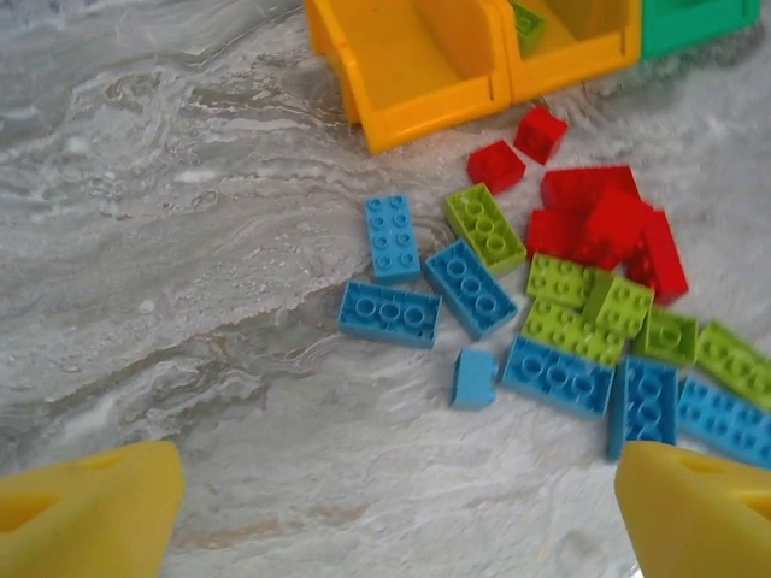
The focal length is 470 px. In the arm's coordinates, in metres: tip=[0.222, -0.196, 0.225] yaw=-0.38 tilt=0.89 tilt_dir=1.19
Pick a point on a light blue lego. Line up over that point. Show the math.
Light blue lego: at (376, 312)
Where the gripper would land: (399, 500)
Offset right in the image ≈ -0.014 m
Offset up in the image ≈ 0.114 m
Image right, in the arm's axes = (cos(yaw), sin(yaw)) = (cos(-0.38), sin(-0.38)) = (0.929, -0.371)
Image up, in the arm's axes = (-sin(yaw), cos(yaw)) = (0.371, 0.929)
Move = offset right × image right + offset up × image up = -0.014 × (0.929, -0.371) + 0.114 × (0.371, 0.929) = (0.029, 0.111) m
Goal = tip + move = (0.222, -0.196) + (0.029, 0.111) = (0.251, -0.085) m
Length of the move = √(0.029² + 0.111²) = 0.115 m
Lined up before the move (within 0.02 m)? 0.115 ≥ 0.02, so no
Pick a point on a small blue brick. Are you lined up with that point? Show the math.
Small blue brick: at (389, 219)
Where the gripper would land: (399, 500)
Offset right in the image ≈ -0.005 m
Offset up in the image ≈ 0.183 m
Image right, in the arm's axes = (cos(yaw), sin(yaw)) = (cos(-0.38), sin(-0.38)) = (0.929, -0.371)
Image up, in the arm's axes = (-sin(yaw), cos(yaw)) = (0.371, 0.929)
Move = offset right × image right + offset up × image up = -0.005 × (0.929, -0.371) + 0.183 × (0.371, 0.929) = (0.063, 0.172) m
Goal = tip + move = (0.222, -0.196) + (0.063, 0.172) = (0.285, -0.024) m
Length of the move = √(0.063² + 0.172²) = 0.183 m
Lined up (within 0.02 m)? 0.183 ≥ 0.02, so no
